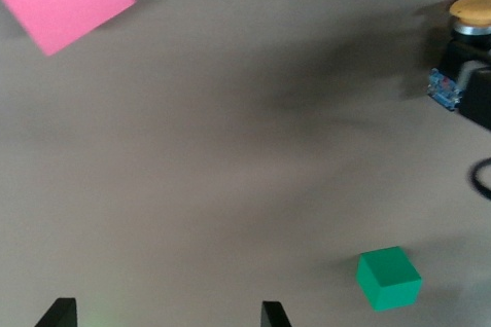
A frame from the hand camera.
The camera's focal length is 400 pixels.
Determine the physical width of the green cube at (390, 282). roughly 6.6 centimeters
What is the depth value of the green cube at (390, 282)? That's 44.4 centimeters.
